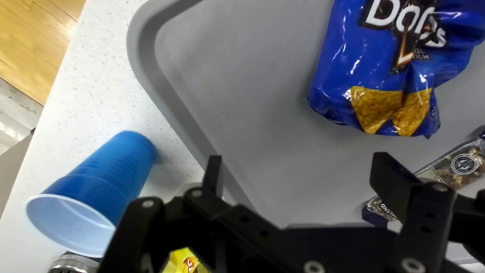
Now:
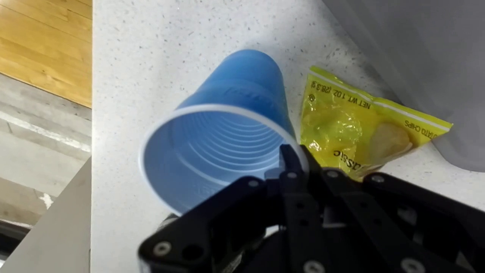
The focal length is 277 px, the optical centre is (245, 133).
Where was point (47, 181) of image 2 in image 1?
out of view
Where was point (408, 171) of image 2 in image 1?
hidden
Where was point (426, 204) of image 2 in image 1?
on the gripper
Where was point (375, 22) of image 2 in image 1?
[231, 176]
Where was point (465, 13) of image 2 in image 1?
[280, 187]
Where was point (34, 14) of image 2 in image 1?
out of view
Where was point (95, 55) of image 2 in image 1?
[37, 132]
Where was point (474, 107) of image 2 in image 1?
hidden
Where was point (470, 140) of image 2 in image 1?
hidden
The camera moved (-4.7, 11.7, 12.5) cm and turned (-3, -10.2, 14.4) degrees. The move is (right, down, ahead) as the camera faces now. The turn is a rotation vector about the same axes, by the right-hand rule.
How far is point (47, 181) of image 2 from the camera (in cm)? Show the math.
Same point in image 1: out of view, so can't triangulate
Depth by eye ≈ 207.8 cm
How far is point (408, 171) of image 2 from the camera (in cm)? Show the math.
Same point in image 1: hidden, so can't triangulate
Depth by eye ≈ 31.6 cm
